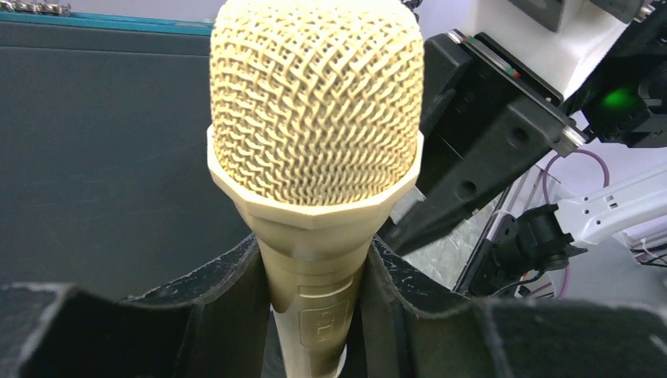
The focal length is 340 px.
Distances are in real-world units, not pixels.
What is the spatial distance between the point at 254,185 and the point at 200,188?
0.301m

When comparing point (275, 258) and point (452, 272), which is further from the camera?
point (452, 272)

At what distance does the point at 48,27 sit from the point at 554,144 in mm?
315

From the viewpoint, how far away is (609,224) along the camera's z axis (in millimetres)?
424

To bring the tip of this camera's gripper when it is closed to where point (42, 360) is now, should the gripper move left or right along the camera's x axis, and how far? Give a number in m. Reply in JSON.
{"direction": "left", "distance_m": 0.020}

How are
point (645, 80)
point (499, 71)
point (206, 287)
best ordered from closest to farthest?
point (206, 287), point (499, 71), point (645, 80)

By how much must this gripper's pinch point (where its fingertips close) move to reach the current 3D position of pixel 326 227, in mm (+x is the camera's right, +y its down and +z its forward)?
(5, -10, -82)

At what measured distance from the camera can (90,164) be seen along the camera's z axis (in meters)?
0.291

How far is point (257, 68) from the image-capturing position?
5.6 cm

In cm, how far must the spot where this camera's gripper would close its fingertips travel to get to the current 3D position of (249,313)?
6.3

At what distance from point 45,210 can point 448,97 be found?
0.344 meters

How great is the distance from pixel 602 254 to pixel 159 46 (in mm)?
832

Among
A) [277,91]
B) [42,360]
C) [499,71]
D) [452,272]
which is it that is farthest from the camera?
[452,272]

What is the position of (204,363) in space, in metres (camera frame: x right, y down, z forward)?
(-0.023, 0.031, 0.061)

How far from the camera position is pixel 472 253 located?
1.936ft

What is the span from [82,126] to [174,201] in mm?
102

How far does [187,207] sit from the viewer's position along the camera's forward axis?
1.142ft

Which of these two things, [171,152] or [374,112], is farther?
[171,152]

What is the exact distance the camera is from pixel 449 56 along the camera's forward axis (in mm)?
151

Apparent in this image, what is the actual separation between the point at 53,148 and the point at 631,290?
0.916 meters

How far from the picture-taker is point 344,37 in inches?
2.21

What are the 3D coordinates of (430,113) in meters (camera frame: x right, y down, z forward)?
(0.048, -0.038, 0.167)

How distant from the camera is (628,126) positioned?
20.4cm

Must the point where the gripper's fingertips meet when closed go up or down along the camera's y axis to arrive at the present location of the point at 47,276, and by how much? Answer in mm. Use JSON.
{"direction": "down", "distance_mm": 68}

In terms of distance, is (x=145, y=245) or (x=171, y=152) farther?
(x=145, y=245)

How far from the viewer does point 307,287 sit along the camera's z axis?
93mm

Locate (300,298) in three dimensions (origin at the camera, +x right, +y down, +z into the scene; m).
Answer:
(-0.009, 0.031, 0.099)
